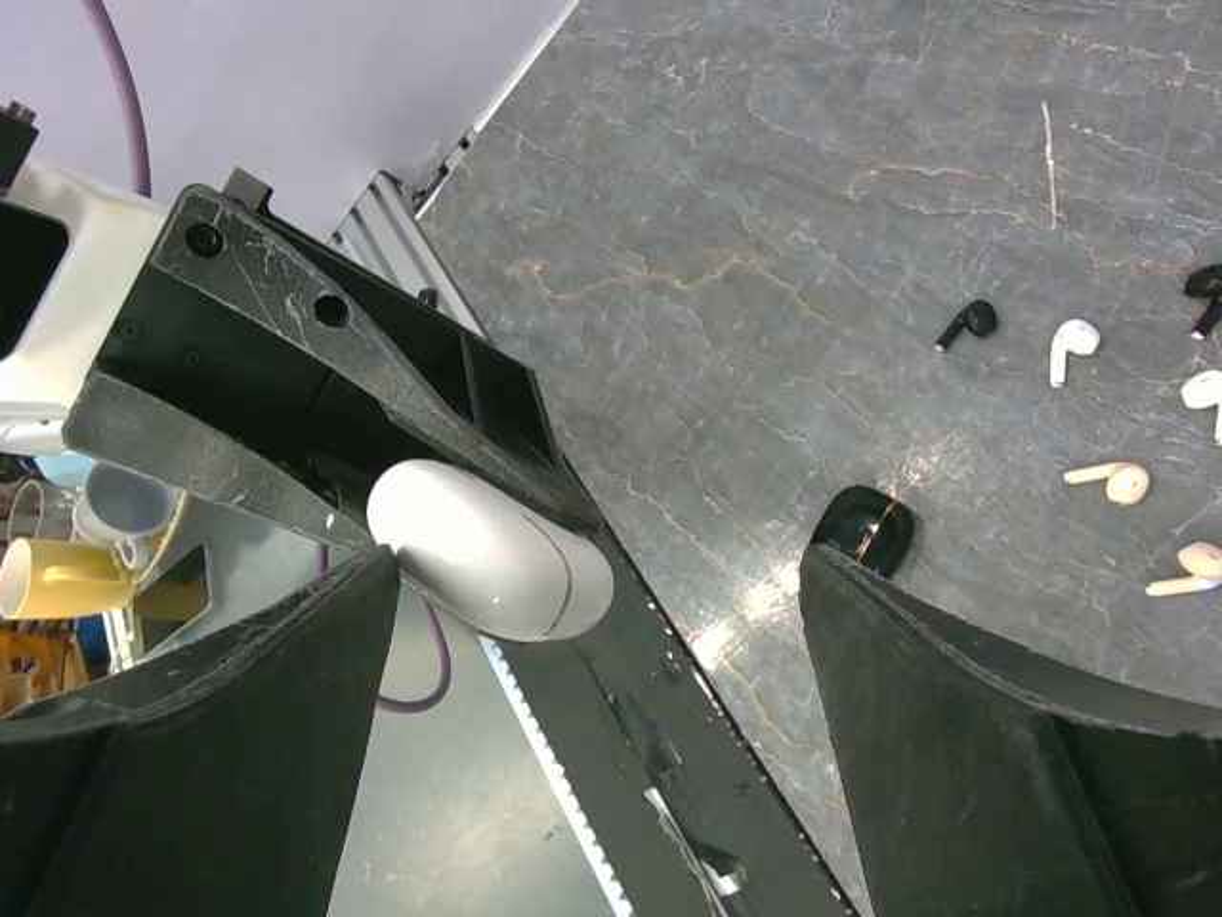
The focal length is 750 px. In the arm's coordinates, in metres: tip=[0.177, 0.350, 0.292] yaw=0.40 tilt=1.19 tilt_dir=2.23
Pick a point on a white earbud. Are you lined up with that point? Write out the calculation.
White earbud: pixel (1075, 339)
Going straight down, the gripper lands at: (906, 612)
Offset right in the image ~ 0.091 m
Offset up in the image ~ 0.120 m
Image right, in the arm's axes = (cos(yaw), sin(yaw)) = (cos(0.40), sin(0.40)) = (0.921, 0.389)
Image up, in the arm's axes = (-sin(yaw), cos(yaw)) = (-0.389, 0.921)
Move = offset right * image right + offset up * image up = 0.091 * (0.921, 0.389) + 0.120 * (-0.389, 0.921) = (0.037, 0.146) m
Goal = tip + move = (0.177, 0.350) + (0.037, 0.146) = (0.214, 0.496) m
Length of the move = sqrt(0.037**2 + 0.146**2) = 0.151 m
Lined up (within 0.02 m)? 0.151 >= 0.02, so no
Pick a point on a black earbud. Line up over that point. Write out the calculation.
Black earbud: pixel (978, 316)
Going straight down, the gripper lands at: (906, 612)
Offset right in the image ~ 0.052 m
Offset up in the image ~ 0.142 m
Image right, in the arm's axes = (cos(yaw), sin(yaw)) = (cos(0.40), sin(0.40)) = (0.921, 0.389)
Image up, in the arm's axes = (-sin(yaw), cos(yaw)) = (-0.389, 0.921)
Move = offset right * image right + offset up * image up = 0.052 * (0.921, 0.389) + 0.142 * (-0.389, 0.921) = (-0.007, 0.151) m
Goal = tip + move = (0.177, 0.350) + (-0.007, 0.151) = (0.170, 0.501) m
Length of the move = sqrt((-0.007)**2 + 0.151**2) = 0.151 m
Lined up to begin with (within 0.02 m)? 0.151 >= 0.02, so no
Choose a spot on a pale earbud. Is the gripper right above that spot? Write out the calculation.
Pale earbud: pixel (1198, 558)
Going straight down, the gripper lands at: (906, 612)
Offset right in the image ~ 0.120 m
Offset up in the image ~ 0.017 m
Image right, in the arm's axes = (cos(yaw), sin(yaw)) = (cos(0.40), sin(0.40)) = (0.921, 0.389)
Image up, in the arm's axes = (-sin(yaw), cos(yaw)) = (-0.389, 0.921)
Move = offset right * image right + offset up * image up = 0.120 * (0.921, 0.389) + 0.017 * (-0.389, 0.921) = (0.104, 0.062) m
Goal = tip + move = (0.177, 0.350) + (0.104, 0.062) = (0.281, 0.412) m
Length of the move = sqrt(0.104**2 + 0.062**2) = 0.121 m
Lined up (within 0.02 m)? 0.121 >= 0.02, so no
